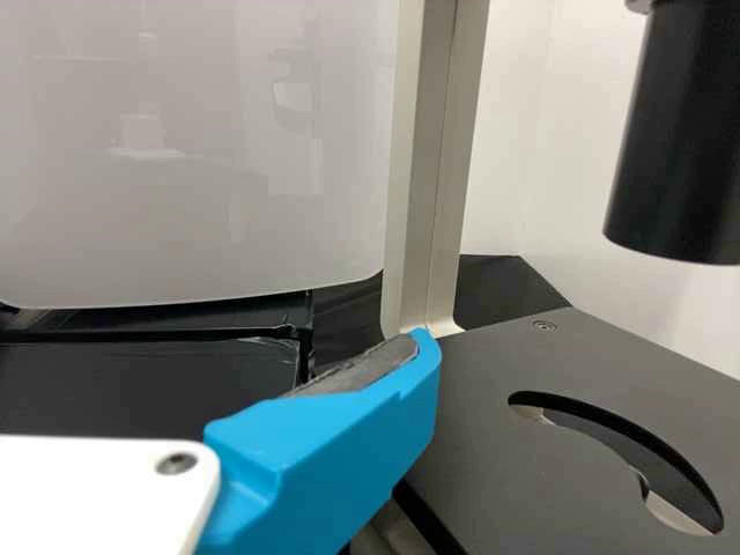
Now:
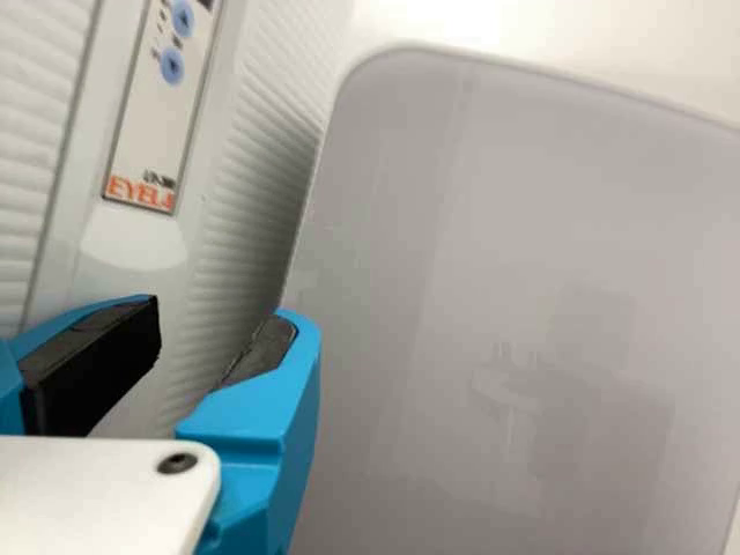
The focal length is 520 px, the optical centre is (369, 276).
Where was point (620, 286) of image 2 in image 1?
out of view
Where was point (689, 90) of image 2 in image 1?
out of view
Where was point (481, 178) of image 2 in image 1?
out of view
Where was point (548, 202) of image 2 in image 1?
out of view
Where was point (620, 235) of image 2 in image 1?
out of view
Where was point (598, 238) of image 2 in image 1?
out of view
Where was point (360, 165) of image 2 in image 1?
out of view
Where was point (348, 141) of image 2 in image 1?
out of view
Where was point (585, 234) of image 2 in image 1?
out of view
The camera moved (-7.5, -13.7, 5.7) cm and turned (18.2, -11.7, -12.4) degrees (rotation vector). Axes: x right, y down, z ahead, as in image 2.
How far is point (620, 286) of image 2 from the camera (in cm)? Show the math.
In image 1: out of view, so can't triangulate
Estimated depth ~ 29.0 cm
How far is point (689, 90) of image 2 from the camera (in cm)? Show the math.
In image 1: out of view, so can't triangulate
Estimated depth ~ 45.3 cm
